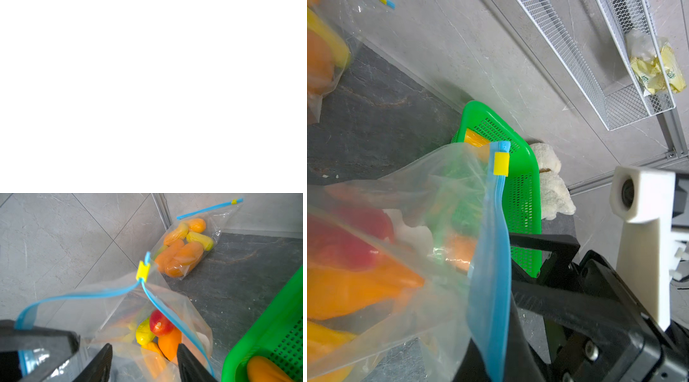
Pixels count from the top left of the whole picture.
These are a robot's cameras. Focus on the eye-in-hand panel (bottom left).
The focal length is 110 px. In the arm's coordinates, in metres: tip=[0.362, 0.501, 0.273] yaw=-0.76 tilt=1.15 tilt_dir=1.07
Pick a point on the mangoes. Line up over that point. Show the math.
Mangoes: pixel (168, 345)
Where the gripper would land: (194, 361)
Error right in the picture ≈ -0.040 m
Error up in the picture ≈ 0.029 m
Picture right, in the arm's axes = (cos(yaw), sin(yaw)) = (cos(-0.76), sin(-0.76)) = (0.725, -0.689)
Picture up, in the arm's axes = (-sin(yaw), cos(yaw)) = (0.689, 0.725)
Move = error right × picture right + error up × picture up = -0.040 × (0.725, -0.689) + 0.029 × (0.689, 0.725) = (-0.009, 0.049) m
Goal = tip + move = (0.362, 0.501) + (-0.009, 0.049) = (0.353, 0.550) m
Length of the move = √((-0.009)² + 0.049²) = 0.050 m
Lined up to begin with (within 0.02 m)? 0.050 ≥ 0.02, so no
